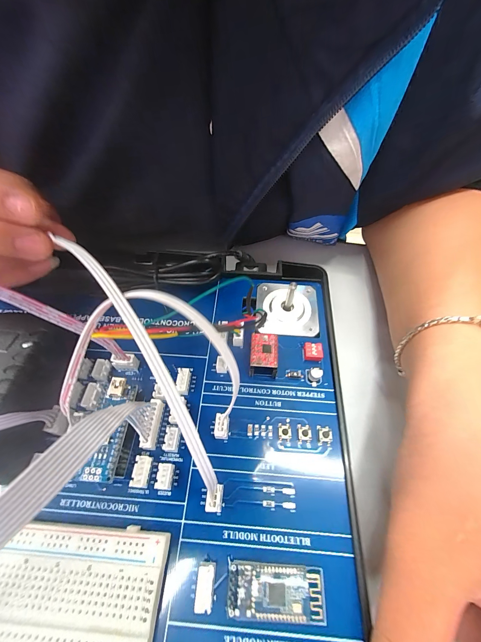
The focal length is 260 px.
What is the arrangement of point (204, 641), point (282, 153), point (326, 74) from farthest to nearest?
point (282, 153), point (326, 74), point (204, 641)

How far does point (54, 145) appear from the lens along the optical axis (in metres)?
0.16

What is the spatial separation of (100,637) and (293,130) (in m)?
0.23

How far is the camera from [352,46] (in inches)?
4.53

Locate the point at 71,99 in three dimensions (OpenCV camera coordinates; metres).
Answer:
(-0.091, -0.118, 0.141)

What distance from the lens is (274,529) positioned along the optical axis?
0.12m

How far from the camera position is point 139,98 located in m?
0.14

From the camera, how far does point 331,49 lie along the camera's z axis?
0.379 ft

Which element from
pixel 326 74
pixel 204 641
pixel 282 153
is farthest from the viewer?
pixel 282 153

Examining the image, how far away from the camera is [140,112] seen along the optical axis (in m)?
0.15

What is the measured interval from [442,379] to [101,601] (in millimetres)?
166

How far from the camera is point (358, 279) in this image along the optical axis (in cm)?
24.8

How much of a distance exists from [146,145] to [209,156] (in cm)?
3.9

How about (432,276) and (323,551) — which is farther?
(432,276)

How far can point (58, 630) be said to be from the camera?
0.09 metres

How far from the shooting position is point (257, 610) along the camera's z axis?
10.0 centimetres

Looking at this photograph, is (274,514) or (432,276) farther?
(432,276)

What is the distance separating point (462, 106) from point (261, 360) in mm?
175

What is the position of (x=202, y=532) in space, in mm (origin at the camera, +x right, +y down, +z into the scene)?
(-17, 93, 116)

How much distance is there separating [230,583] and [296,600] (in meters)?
0.03

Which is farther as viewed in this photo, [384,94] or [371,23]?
[384,94]

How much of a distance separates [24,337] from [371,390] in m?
0.21

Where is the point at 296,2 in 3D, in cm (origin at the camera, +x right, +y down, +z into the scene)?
(2.2, -12.5, 10.3)
